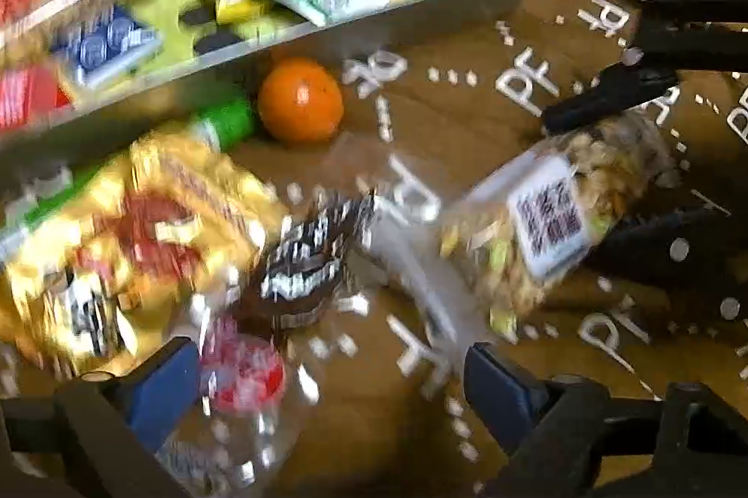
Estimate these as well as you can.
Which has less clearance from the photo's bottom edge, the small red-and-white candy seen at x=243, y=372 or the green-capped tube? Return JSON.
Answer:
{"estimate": "the small red-and-white candy"}
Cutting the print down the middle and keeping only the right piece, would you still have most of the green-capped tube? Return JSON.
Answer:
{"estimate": "no"}
